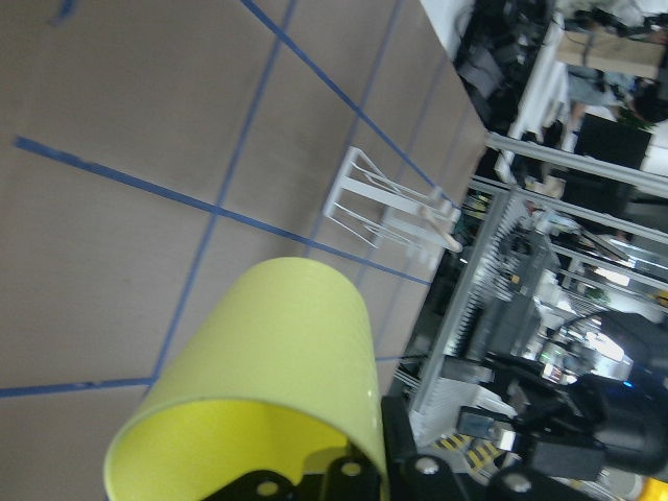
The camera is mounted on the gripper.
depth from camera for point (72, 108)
Roughly 43.5 centimetres
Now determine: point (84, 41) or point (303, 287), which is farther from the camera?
Point (84, 41)
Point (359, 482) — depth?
Roughly 10.7 centimetres
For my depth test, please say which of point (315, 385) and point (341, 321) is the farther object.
Point (341, 321)
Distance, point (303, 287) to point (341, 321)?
Roughly 1.8 centimetres
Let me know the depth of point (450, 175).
Roughly 129.4 centimetres
